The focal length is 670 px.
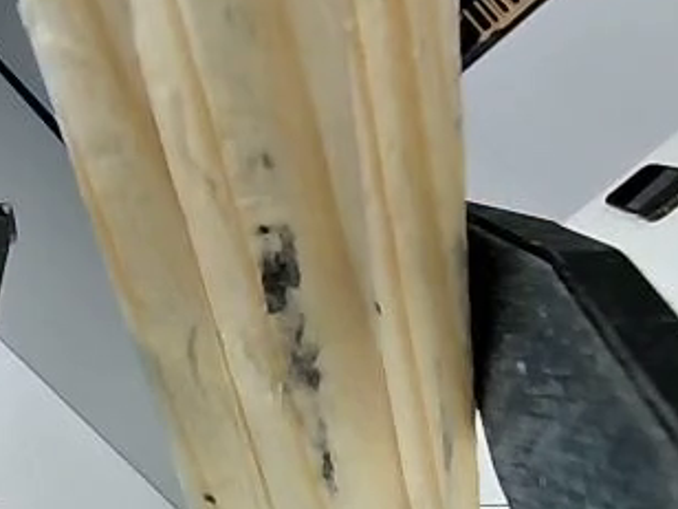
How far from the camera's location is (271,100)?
0.07 metres

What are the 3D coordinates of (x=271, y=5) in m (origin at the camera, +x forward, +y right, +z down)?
(0.063, -0.006, -0.024)

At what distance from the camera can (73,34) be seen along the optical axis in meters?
0.06

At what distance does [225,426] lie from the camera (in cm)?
8.0

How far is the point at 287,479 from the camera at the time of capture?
0.08 m

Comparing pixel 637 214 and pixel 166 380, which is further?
pixel 637 214

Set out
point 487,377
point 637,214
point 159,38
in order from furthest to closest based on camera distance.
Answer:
point 637,214 → point 487,377 → point 159,38

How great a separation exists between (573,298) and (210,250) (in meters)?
0.04

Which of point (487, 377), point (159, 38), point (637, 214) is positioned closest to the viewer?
point (159, 38)

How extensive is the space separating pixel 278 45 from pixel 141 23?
0.044ft

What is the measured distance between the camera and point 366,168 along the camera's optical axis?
70mm

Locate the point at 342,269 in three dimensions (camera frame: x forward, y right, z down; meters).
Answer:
(0.072, 0.000, 0.002)

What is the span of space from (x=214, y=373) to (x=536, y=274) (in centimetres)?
3.6

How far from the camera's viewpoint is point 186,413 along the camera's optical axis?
80 mm

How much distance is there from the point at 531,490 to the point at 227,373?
0.03 meters

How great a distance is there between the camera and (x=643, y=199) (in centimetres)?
89.3

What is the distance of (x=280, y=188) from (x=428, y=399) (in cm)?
3.2

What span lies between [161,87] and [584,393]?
49 mm

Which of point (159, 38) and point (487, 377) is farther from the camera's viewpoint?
point (487, 377)

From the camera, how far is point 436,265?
77mm

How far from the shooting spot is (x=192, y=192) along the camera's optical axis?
67 mm

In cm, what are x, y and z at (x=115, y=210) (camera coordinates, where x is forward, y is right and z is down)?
(6.8, -2.4, -0.5)
